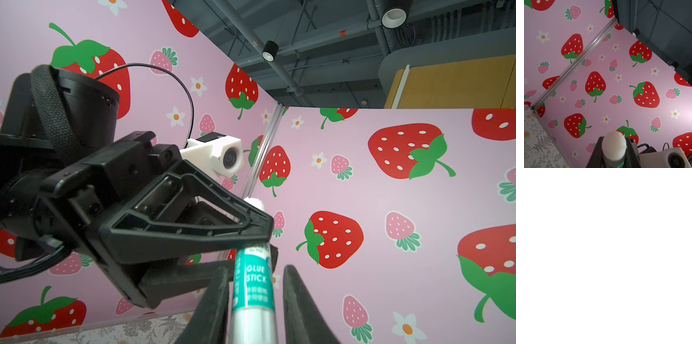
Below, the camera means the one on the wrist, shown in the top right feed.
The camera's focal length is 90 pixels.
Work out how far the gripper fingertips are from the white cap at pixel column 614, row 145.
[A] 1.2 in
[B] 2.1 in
[A] 1.2 in
